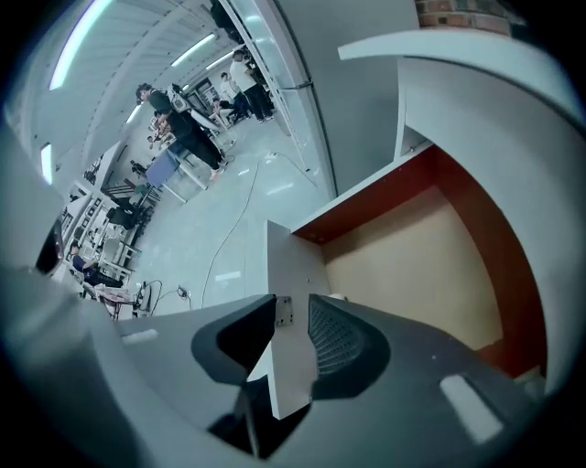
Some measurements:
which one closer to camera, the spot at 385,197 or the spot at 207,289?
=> the spot at 385,197
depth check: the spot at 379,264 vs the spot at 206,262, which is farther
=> the spot at 206,262
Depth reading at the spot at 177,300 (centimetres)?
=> 94.0 centimeters
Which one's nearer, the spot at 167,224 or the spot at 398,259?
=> the spot at 398,259
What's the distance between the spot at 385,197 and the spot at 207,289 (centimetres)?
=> 117.0 centimeters
